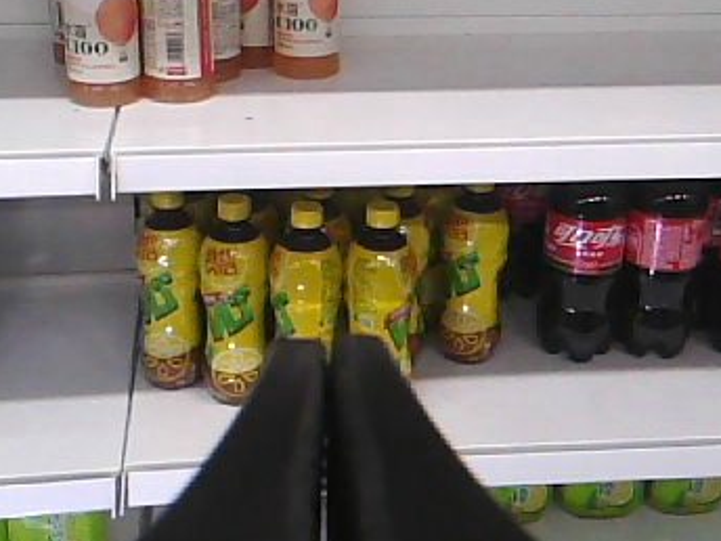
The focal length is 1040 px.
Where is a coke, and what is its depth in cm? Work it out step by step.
Position in the image: (585, 219)
Edge pixels: (543, 267), (616, 274)
Size in the image = sqrt((616 - 543)**2 + (274 - 267)**2) = 73 px
Actual size ~ 7.2 cm
Distance = focal length * actual size / size in the image = 1040 * 7.2 / 73 = 102.6 cm
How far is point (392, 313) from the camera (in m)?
0.948
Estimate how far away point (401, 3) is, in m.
1.141
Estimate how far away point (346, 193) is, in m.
0.974
